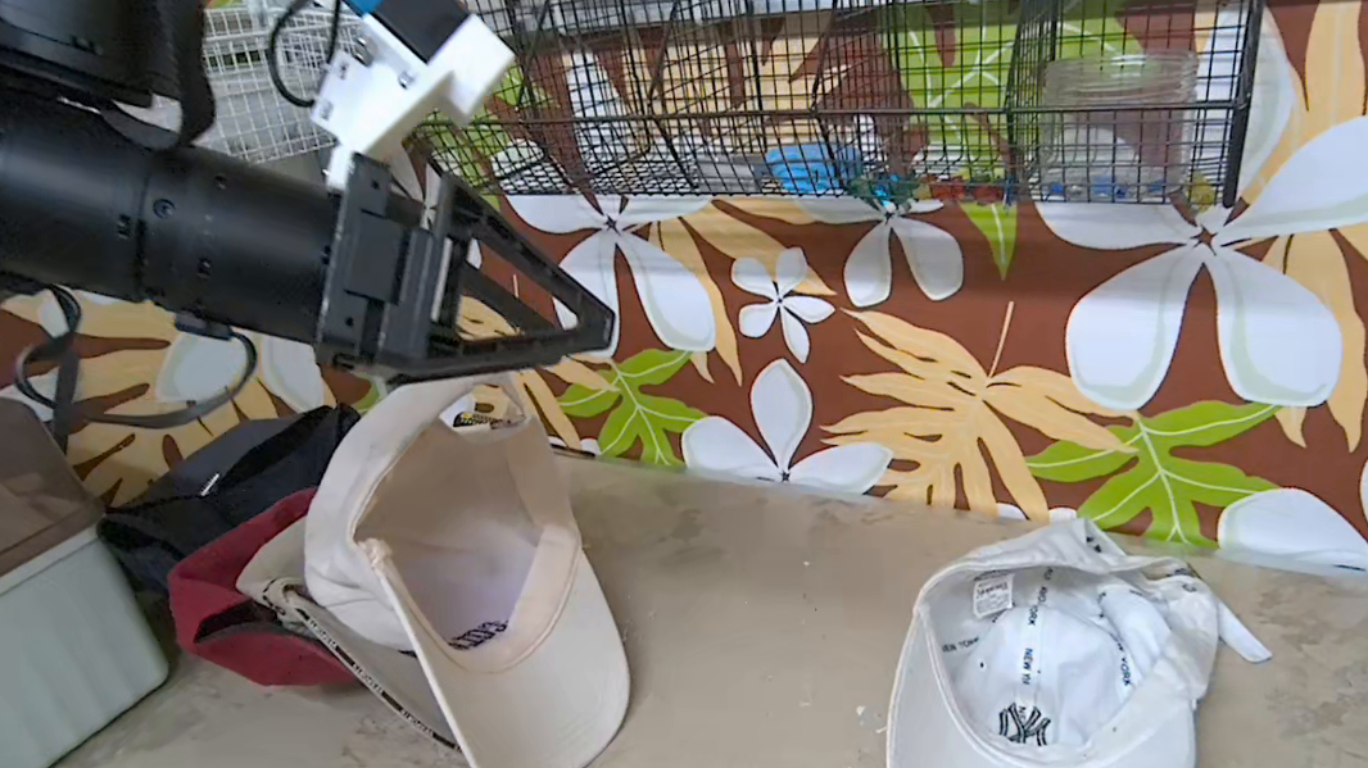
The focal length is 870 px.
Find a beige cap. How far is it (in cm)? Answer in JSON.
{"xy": [447, 563], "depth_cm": 61.7}
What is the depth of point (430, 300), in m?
0.298
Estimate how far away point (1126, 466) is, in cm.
70.3
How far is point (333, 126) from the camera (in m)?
0.323
